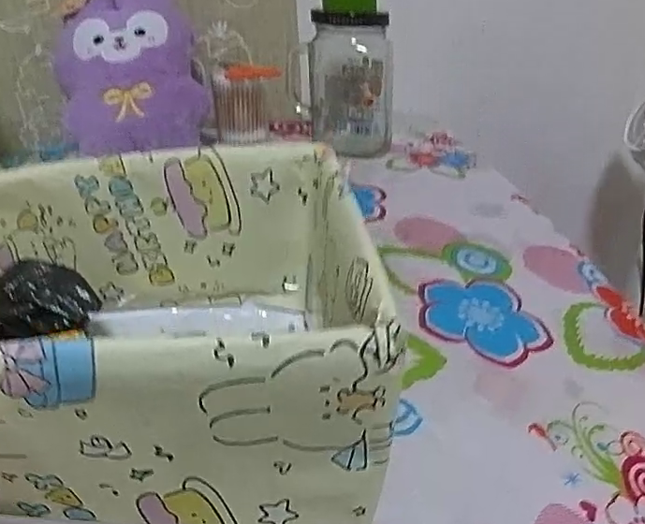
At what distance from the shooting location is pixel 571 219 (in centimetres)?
80.8

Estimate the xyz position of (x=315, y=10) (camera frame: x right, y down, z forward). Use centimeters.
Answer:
(0.6, -23.2, 49.7)

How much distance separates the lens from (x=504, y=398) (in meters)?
0.270

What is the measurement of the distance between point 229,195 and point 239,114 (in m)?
0.318

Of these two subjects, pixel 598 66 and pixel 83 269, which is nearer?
pixel 83 269

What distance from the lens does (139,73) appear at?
0.488 metres

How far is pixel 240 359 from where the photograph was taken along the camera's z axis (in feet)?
0.465

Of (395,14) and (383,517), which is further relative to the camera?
(395,14)

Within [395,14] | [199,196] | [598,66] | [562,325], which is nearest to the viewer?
[199,196]

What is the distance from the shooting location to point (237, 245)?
284 mm

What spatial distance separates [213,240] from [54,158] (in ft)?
1.256

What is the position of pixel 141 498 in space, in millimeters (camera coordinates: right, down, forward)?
(-57, 75, 166)

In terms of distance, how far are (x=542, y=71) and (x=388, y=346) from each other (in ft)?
2.200

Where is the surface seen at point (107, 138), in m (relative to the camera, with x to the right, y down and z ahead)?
(-0.185, -0.117, 0.487)

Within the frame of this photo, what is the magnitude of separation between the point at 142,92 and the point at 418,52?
13.21 inches

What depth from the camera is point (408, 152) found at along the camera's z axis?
1.873 ft

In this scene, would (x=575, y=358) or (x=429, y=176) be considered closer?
(x=575, y=358)

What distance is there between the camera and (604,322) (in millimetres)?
335

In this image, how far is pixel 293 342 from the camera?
14.4cm

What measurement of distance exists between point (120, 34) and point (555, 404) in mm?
470

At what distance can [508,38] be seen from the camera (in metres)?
0.665

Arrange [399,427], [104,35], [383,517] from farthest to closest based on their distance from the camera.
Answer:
[104,35]
[399,427]
[383,517]

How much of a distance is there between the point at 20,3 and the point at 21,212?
0.409 m
